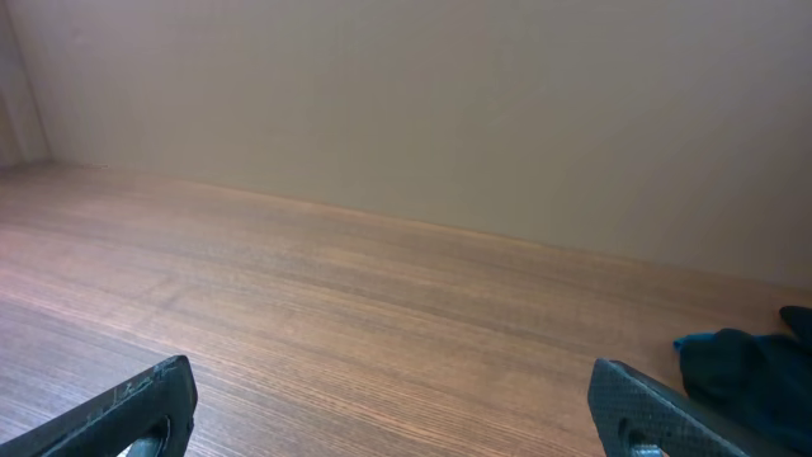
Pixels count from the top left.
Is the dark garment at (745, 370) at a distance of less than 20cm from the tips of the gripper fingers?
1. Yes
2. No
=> 2.
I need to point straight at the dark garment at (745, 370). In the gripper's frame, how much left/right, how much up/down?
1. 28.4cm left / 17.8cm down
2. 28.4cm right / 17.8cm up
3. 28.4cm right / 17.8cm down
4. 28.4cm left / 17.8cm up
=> 3.
